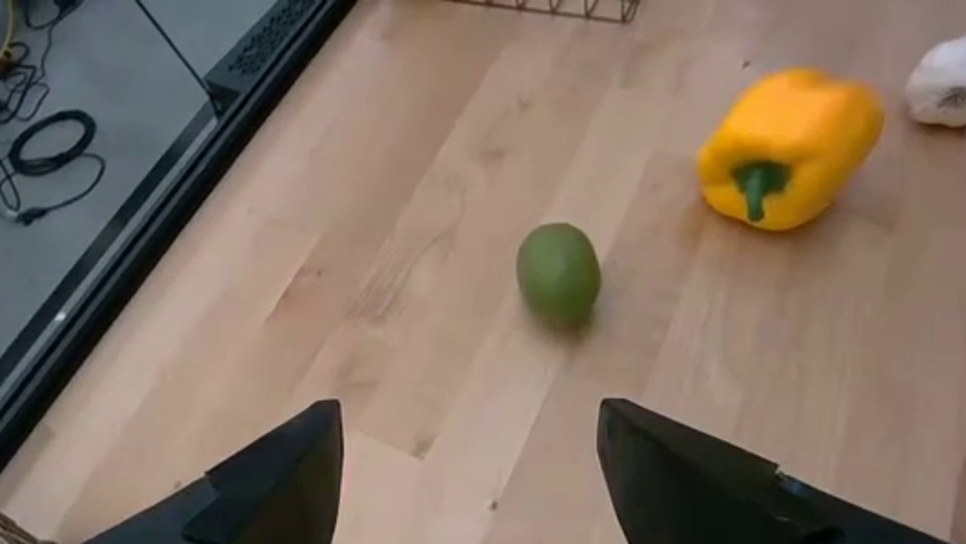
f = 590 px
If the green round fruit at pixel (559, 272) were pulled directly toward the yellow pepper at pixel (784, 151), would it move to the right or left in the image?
Right.
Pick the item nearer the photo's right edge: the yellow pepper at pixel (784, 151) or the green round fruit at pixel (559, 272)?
The yellow pepper.
